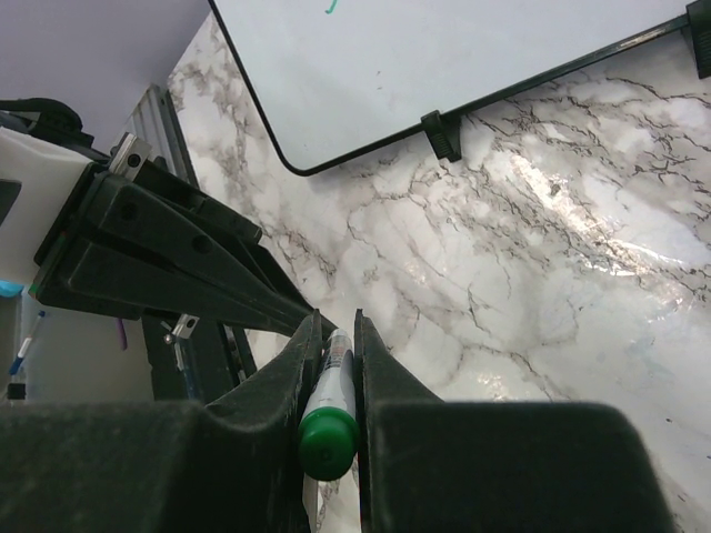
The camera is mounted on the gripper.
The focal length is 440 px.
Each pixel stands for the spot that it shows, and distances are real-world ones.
I want to know how far pixel <357, 205> is from pixel <31, 277>. I'd say 23.2cm.
I want to know how far pixel <606, 354> is from pixel <556, 161>. I'd say 11.7cm.
I want to know how far pixel <633, 46> is from pixel <141, 330>. I'd say 55.3cm.
Pixel <556, 161> is how far from the camera? 26.3cm.
Say the depth of pixel <31, 277>. The depth is 18.0cm.
Given pixel <141, 330> and pixel <357, 205>, return the one closer to the camera. It's pixel <357, 205>.
